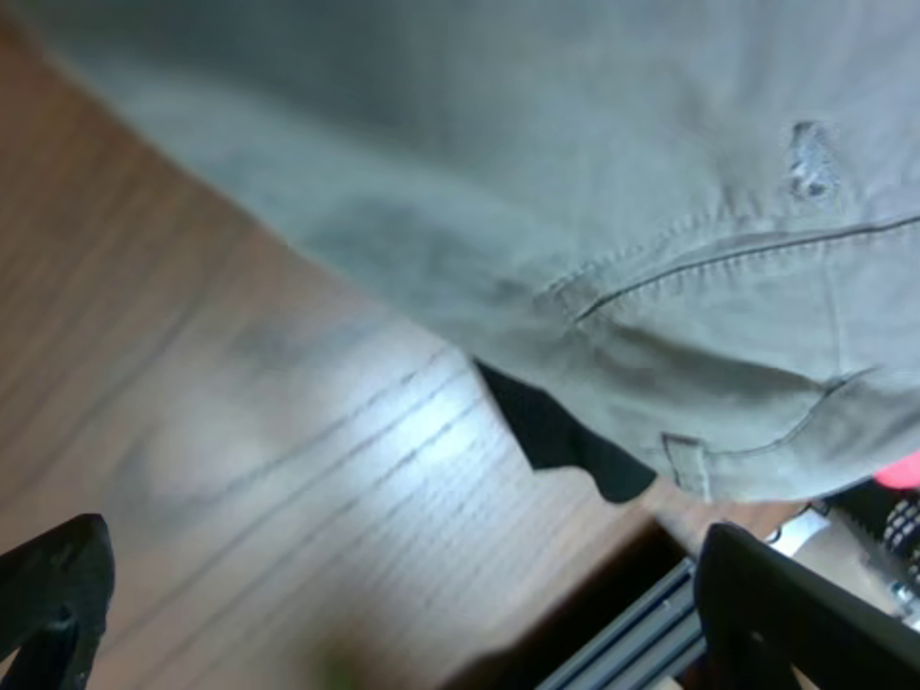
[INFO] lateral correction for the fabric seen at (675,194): right
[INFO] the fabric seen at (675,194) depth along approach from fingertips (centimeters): 8.1
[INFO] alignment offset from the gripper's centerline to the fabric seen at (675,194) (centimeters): 6.6 right and 4.1 up
